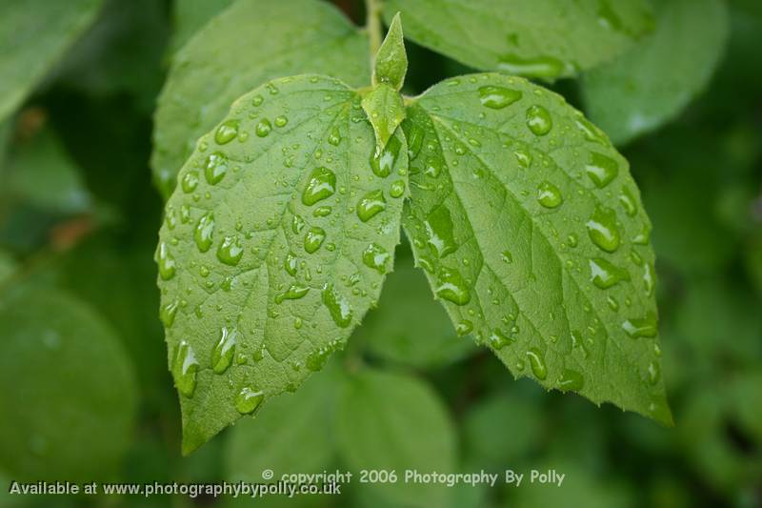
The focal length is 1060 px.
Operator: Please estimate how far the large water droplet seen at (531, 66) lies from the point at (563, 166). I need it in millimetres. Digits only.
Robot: 28
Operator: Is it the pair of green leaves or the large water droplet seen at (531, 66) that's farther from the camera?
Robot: large water droplet
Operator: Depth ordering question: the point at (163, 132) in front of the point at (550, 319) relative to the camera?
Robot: No.
